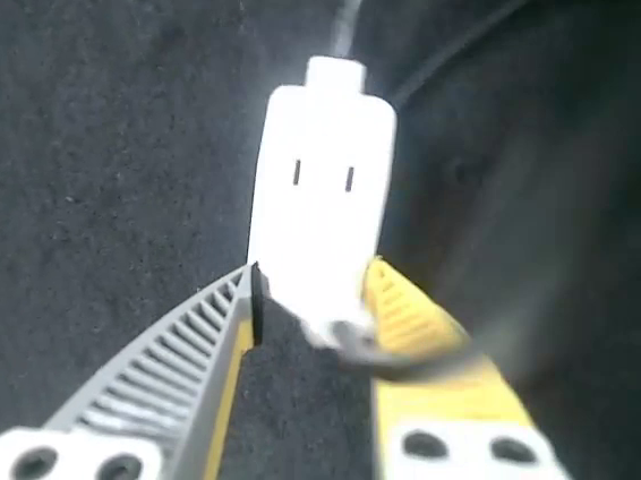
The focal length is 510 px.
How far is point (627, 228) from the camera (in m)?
0.12
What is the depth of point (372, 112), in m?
0.11
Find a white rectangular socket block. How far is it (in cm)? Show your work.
Pixel: (327, 143)
Edge pixels: (301, 321), (340, 59)
Apparent span = √((340 - 301)² + (321 - 59)²) = 265 px
Real span ≈ 5.9 cm
Distance from the camera = focal length × real span / apparent span = 510 × 5.9 / 265 = 11.4 cm
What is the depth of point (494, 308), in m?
0.13
